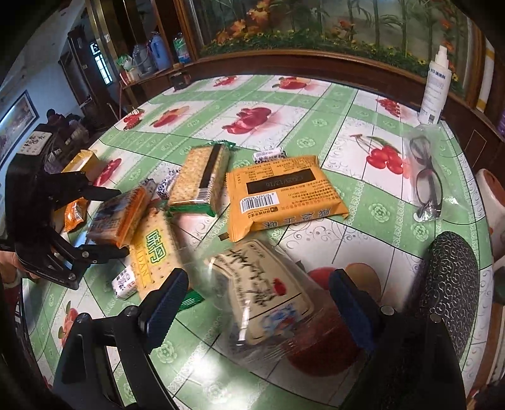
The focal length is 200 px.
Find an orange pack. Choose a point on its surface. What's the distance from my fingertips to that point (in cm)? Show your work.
Where the fingertips would meet: at (259, 271), depth: about 12.9 cm
Orange pack: at (272, 194), depth: about 15.8 cm
Forward = object depth - fingertip depth = 15.8 - 12.9 = 2.9 cm
Right of the fingertips: about 1.1 cm
Down from the fingertips: about -5.5 cm
Straight-line distance = sqrt(forward^2 + right^2 + down^2) = sqrt(2.9^2 + 1.1^2 + (-5.5)^2) = 6.3 cm
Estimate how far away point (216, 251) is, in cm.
16.0
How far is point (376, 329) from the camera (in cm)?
5.8
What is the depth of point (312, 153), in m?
0.211
